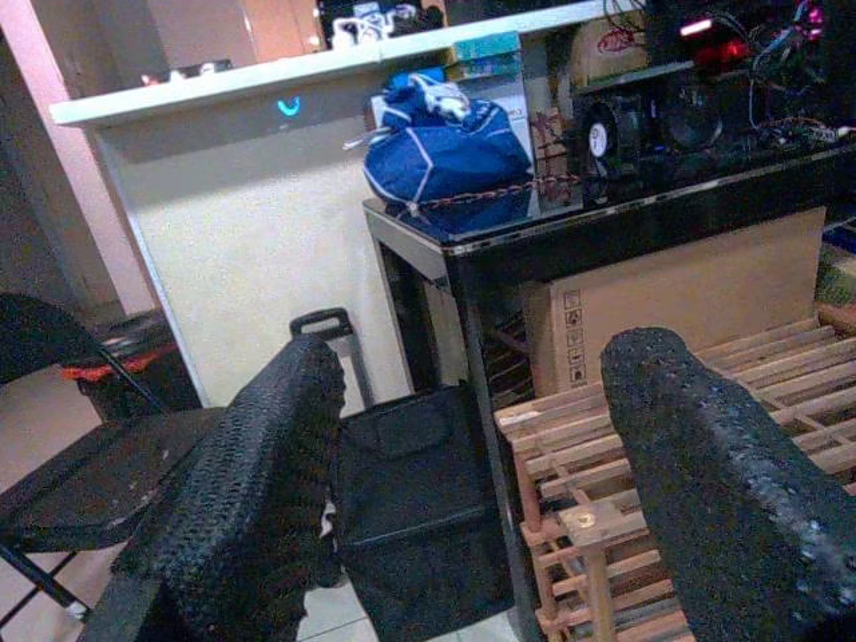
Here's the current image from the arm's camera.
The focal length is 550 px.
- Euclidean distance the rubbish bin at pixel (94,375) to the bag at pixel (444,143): 41.9 in.
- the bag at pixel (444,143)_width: 10.6 in.
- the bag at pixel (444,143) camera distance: 37.8 in.
